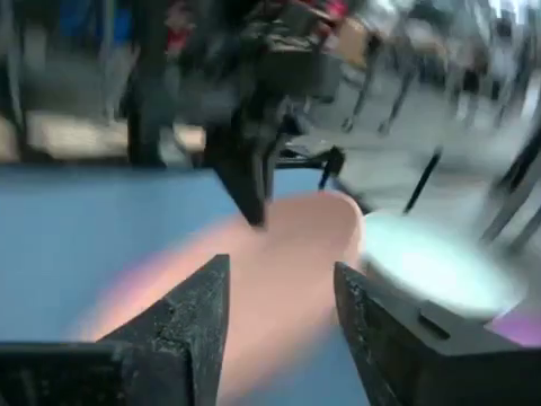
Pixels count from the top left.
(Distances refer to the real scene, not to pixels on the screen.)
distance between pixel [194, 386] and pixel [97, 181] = 0.556 m
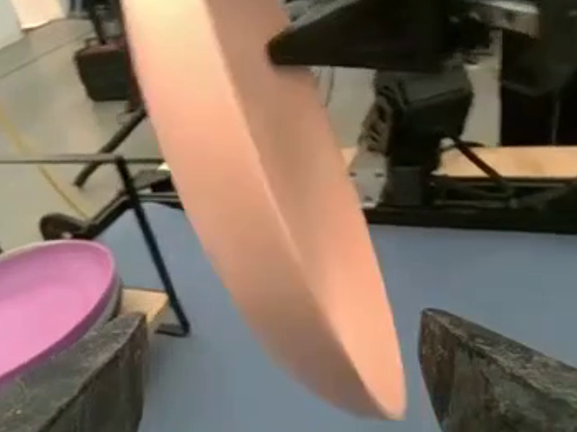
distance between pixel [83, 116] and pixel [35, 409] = 3.782 m
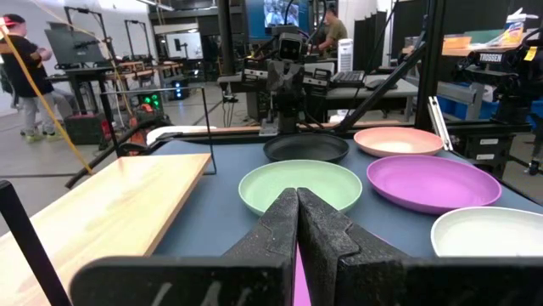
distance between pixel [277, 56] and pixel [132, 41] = 3.516 m
